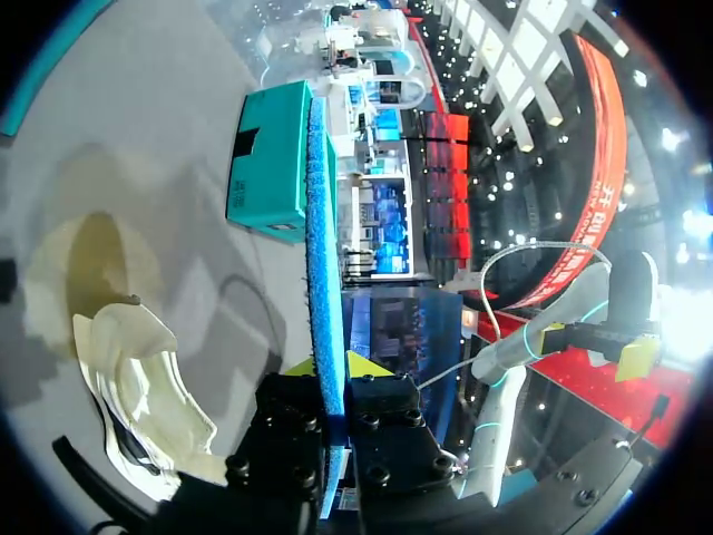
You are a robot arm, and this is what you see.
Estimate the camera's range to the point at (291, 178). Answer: Approximately 36.3 cm.
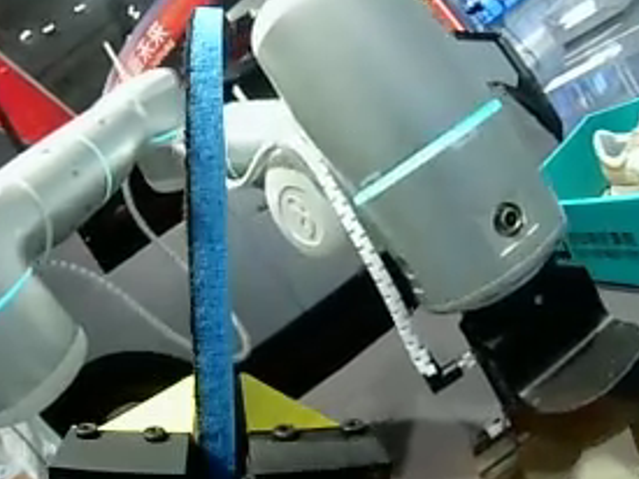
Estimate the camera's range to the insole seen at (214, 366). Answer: Approximately 9.1 cm.
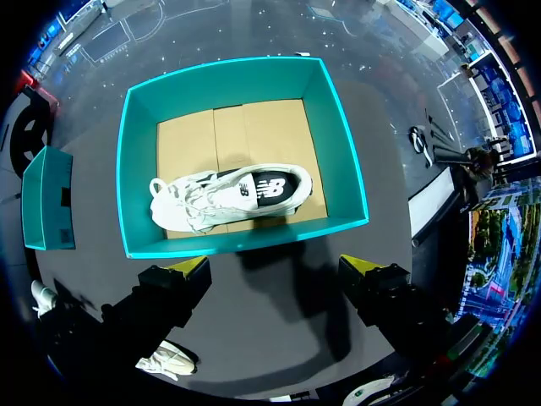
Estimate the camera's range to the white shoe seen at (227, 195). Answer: Approximately 26.1 cm.
